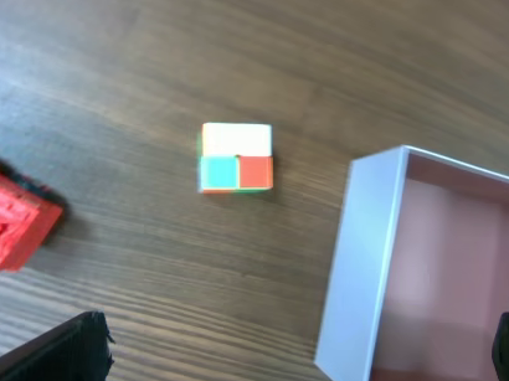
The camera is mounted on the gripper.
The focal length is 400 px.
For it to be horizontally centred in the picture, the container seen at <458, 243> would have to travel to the left.
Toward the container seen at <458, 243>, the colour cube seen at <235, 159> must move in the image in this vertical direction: down.
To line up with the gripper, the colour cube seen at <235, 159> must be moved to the right in this image.
